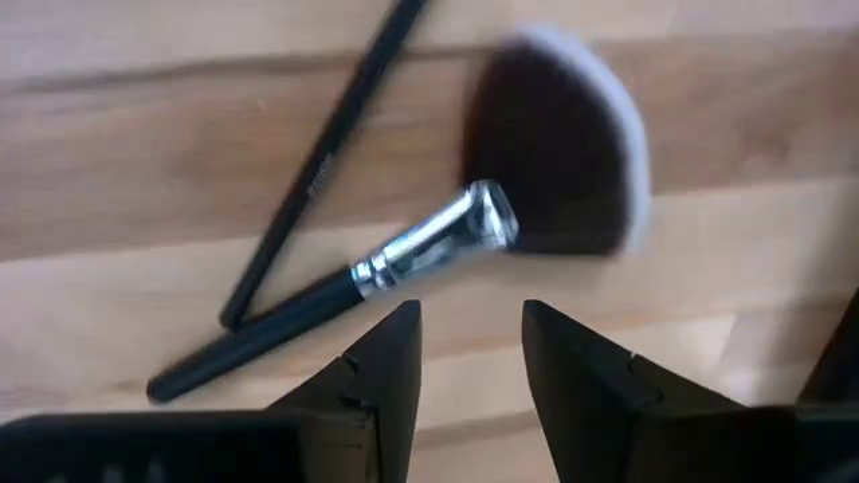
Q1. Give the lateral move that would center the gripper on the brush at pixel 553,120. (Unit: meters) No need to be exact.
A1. 0.02 meters to the right.

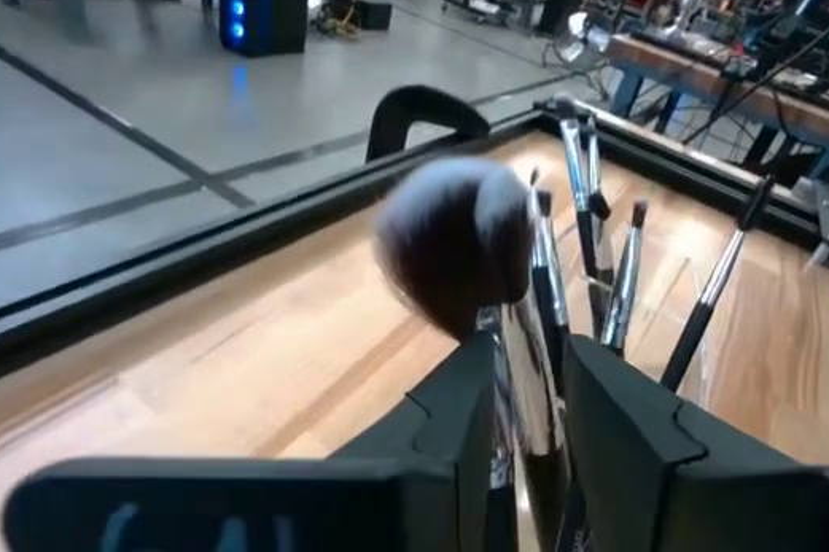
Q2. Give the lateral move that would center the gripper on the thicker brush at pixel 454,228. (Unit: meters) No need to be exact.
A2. 0.02 meters to the left.

